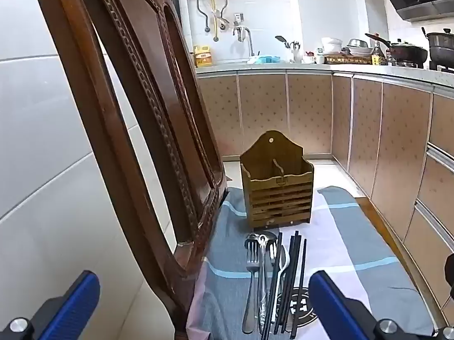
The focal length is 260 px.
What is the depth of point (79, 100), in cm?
21.0
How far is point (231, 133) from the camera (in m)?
2.004
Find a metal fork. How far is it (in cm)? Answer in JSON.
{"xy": [252, 246], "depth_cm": 50.0}
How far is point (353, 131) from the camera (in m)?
1.417
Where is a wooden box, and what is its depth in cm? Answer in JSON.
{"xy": [278, 180], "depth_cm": 49.1}
